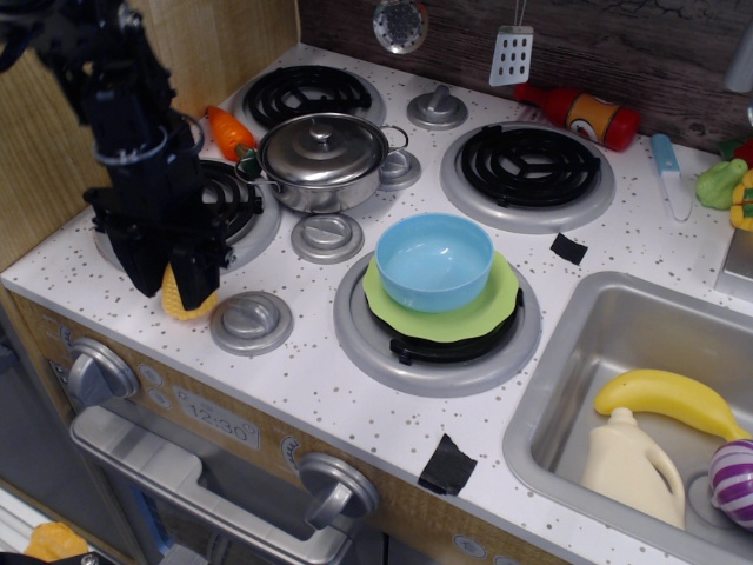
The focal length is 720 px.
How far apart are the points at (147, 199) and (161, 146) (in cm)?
3.2
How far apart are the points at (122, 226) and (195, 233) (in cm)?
5.1
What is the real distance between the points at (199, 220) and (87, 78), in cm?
9.3
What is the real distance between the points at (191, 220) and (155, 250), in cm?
6.6
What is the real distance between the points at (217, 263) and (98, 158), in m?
0.086
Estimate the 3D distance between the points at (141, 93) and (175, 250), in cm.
8.9
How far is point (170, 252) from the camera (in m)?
0.414
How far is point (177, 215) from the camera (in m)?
0.409
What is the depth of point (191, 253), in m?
0.411
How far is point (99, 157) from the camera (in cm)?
37.6
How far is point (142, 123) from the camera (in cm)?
37.1
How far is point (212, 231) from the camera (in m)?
0.397
